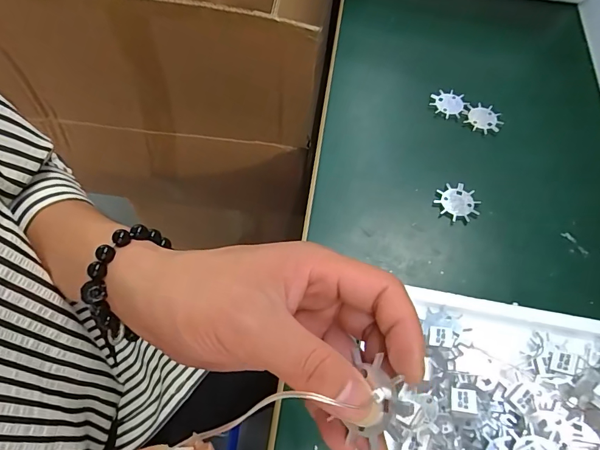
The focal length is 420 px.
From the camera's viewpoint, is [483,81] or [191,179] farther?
[191,179]

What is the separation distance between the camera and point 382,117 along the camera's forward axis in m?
0.447

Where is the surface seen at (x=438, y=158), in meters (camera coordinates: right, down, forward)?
(0.137, -0.066, 0.412)

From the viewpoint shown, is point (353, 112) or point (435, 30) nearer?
point (353, 112)

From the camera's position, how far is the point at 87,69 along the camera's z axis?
1.731 ft

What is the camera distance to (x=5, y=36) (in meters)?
0.493

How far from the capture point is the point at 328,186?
40.8 cm

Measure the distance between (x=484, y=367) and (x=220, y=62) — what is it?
1.382ft

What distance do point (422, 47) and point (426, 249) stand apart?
0.284m

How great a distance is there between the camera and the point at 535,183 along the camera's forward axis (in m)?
0.401

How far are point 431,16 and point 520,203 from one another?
0.297m

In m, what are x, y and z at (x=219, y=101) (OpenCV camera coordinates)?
(-0.107, -0.164, 0.549)

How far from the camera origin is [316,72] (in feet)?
1.603

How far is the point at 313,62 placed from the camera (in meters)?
0.474

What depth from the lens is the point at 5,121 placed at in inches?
10.41

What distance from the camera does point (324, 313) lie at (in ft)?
0.696

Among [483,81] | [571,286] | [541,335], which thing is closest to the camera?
[541,335]

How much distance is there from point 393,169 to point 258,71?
0.213 meters

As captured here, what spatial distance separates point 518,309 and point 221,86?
41.7 centimetres

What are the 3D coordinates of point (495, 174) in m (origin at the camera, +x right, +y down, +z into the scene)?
(0.187, -0.048, 0.396)

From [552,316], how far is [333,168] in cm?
22.7

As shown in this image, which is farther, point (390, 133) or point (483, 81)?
point (483, 81)

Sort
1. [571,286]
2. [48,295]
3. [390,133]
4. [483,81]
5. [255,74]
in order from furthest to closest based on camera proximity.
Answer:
[483,81], [255,74], [390,133], [571,286], [48,295]
